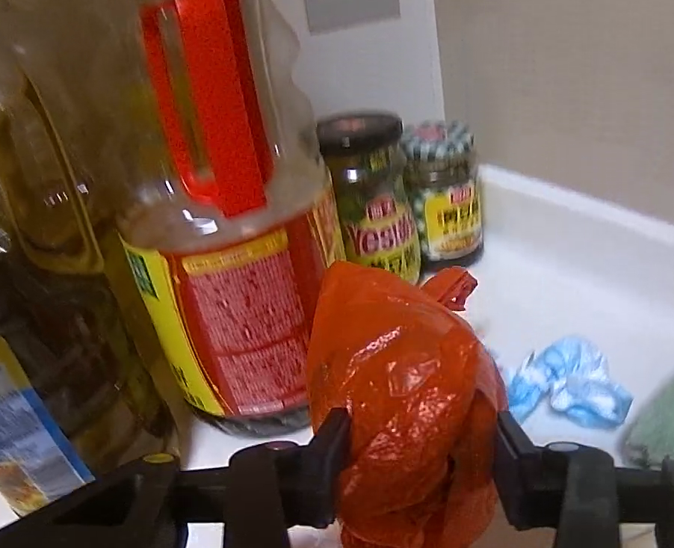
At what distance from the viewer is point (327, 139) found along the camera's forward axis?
33.1 cm

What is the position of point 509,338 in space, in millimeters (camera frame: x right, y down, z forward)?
(107, 40, 335)

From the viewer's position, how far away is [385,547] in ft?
0.454

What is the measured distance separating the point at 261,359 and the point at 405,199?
0.154m

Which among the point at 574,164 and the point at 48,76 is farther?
the point at 574,164

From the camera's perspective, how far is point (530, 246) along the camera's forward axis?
39.9 centimetres

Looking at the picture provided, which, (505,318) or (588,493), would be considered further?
(505,318)

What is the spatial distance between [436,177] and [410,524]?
27.6 cm

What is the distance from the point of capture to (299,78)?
36.6 centimetres

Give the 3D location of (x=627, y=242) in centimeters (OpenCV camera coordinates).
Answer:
(18.5, -2.1, 32.4)

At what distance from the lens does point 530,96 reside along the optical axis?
36.0 centimetres

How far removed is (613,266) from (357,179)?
17.8cm

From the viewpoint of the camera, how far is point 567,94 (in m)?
0.333

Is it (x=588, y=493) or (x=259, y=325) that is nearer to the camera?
(x=588, y=493)

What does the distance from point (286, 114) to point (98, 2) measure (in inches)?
4.11

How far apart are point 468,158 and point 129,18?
24.9cm

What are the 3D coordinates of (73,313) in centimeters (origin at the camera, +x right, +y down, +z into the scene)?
(-11.4, 1.6, 22.0)

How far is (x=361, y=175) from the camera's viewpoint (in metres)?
0.336

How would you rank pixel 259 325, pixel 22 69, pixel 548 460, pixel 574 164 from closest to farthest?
1. pixel 548 460
2. pixel 22 69
3. pixel 259 325
4. pixel 574 164

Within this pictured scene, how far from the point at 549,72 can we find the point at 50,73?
29.9cm

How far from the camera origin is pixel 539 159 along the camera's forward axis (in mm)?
377

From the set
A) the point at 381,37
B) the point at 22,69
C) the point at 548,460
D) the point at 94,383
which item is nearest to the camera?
the point at 548,460

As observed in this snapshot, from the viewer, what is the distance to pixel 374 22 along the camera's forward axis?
1.245ft
